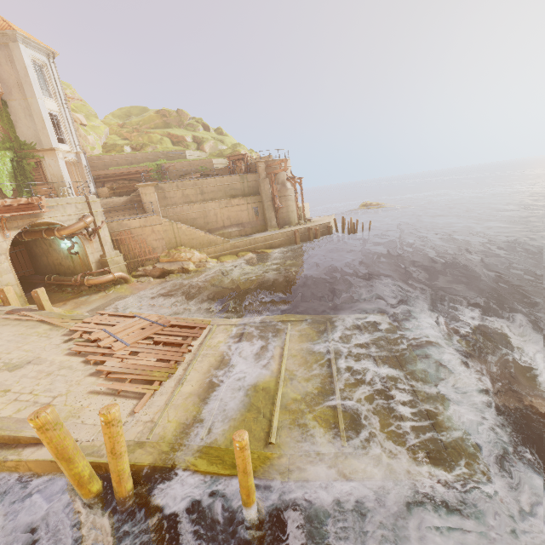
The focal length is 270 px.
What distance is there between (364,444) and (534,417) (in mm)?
4089

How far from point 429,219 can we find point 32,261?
43.8m

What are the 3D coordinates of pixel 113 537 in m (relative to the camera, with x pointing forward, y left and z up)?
(5.51, 3.21, -5.37)

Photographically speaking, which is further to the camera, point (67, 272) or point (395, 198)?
point (395, 198)

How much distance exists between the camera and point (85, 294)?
1856 centimetres

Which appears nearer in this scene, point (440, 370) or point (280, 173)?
point (440, 370)

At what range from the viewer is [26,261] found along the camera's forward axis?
2216 cm

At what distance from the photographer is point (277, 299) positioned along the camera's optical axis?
16.5m

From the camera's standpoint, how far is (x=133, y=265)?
21234 mm

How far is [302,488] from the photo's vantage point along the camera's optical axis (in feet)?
17.9

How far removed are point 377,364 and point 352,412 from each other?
215cm

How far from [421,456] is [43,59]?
36694mm

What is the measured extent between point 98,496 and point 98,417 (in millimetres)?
1946

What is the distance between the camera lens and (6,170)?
22.6m

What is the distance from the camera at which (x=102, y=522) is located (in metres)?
5.80

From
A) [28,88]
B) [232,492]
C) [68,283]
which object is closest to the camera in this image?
[232,492]

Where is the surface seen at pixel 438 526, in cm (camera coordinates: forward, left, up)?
(512, -312, -478)

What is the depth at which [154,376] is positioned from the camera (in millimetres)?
8531

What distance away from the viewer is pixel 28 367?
353 inches

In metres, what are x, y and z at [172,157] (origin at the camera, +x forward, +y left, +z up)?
(31.92, 11.72, 13.42)

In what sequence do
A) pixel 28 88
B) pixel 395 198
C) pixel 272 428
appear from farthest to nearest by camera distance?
pixel 395 198, pixel 28 88, pixel 272 428

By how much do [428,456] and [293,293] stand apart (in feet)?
39.3

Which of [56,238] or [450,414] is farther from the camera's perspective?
[56,238]
